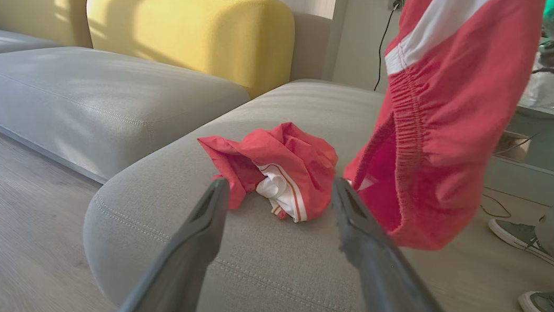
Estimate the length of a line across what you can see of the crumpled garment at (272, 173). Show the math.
Actual size ≈ 13.1 cm
Edges: (264, 129), (280, 217)
Apparent size = √((280 − 264)² + (217 − 129)²) = 89 px
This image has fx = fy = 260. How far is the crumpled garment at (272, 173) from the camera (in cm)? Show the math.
Distance = focal length × actual size ÷ apparent size = 260 × 13.1 ÷ 89 = 38.3 cm
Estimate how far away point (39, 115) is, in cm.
80.5
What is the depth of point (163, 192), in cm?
42.0
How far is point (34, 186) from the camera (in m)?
0.88
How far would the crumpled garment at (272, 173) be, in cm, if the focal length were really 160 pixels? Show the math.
Distance = focal length × actual size ÷ apparent size = 160 × 13.1 ÷ 89 = 23.6 cm
